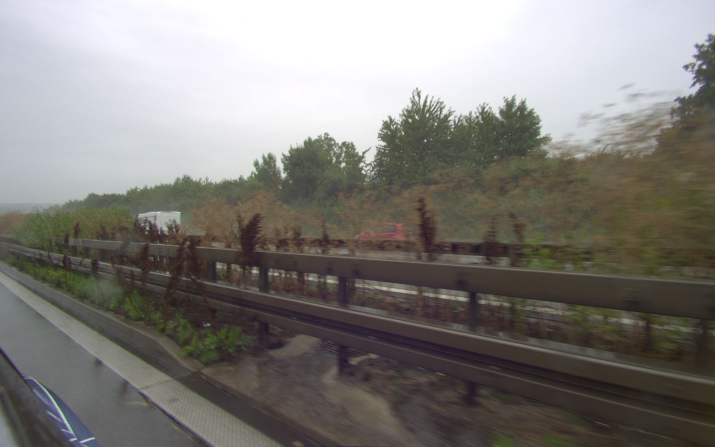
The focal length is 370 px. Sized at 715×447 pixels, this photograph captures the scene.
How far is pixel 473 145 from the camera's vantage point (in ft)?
106

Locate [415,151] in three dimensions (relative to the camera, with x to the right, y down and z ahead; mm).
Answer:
(5910, -6473, 34732)

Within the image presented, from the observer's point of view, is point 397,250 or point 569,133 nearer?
point 569,133

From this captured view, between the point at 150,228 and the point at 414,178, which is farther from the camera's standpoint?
the point at 414,178

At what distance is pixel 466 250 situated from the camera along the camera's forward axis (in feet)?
15.7

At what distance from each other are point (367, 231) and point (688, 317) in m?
3.63

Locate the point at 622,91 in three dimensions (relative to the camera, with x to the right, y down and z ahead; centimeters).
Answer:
(209, -99, 287)

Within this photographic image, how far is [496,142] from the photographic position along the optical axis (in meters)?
33.9

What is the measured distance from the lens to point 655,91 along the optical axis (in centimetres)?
265

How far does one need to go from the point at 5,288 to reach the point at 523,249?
12226mm

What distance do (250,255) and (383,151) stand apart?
119 ft

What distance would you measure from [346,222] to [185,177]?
81.3 meters

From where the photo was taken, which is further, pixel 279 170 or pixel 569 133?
pixel 279 170

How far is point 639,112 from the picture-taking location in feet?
9.48

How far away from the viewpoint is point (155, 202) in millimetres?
74724

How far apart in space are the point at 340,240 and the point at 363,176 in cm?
3474

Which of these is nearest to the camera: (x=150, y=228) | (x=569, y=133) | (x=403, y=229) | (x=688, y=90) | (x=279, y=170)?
(x=688, y=90)

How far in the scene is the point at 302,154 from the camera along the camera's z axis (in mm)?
45255

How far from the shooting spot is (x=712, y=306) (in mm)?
1801

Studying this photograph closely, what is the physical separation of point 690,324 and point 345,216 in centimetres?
371

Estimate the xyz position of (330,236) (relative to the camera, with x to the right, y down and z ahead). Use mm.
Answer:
(-323, 215, 5647)

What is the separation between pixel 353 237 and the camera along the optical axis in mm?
5631

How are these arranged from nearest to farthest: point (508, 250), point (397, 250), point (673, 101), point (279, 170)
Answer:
point (673, 101) → point (508, 250) → point (397, 250) → point (279, 170)
